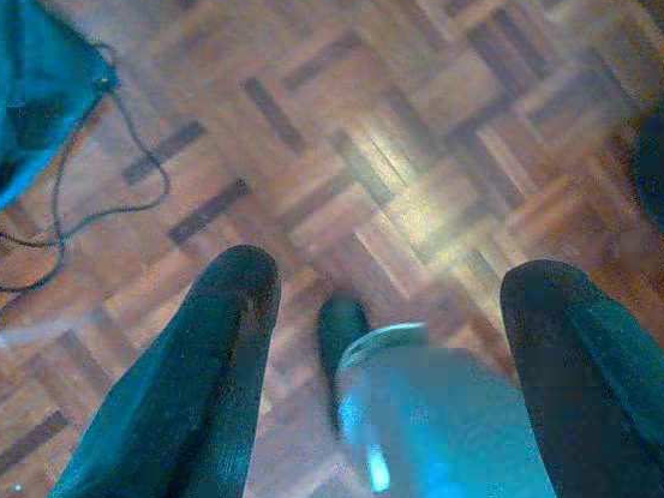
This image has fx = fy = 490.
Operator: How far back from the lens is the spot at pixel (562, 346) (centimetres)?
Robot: 7 centimetres
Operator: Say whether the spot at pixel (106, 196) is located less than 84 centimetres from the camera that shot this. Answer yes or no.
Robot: yes
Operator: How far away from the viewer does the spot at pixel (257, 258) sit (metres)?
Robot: 0.10 metres
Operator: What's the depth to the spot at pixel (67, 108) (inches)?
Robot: 25 inches
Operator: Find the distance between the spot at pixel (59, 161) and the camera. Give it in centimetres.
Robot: 66 centimetres
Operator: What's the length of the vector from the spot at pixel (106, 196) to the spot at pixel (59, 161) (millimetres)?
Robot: 73 millimetres
